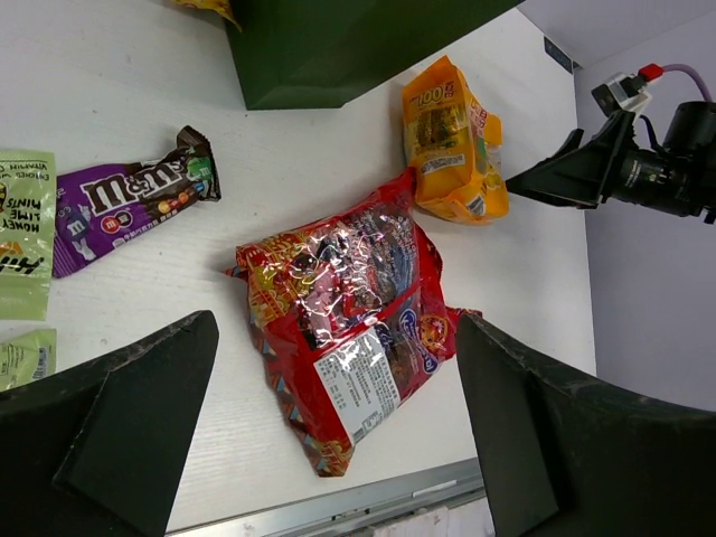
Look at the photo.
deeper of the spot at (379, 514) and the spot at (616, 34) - the spot at (616, 34)
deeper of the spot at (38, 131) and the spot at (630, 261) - the spot at (630, 261)
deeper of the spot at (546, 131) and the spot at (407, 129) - the spot at (546, 131)
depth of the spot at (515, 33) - 72 cm
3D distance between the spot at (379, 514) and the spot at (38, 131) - 43 cm
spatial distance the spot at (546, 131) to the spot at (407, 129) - 39 cm
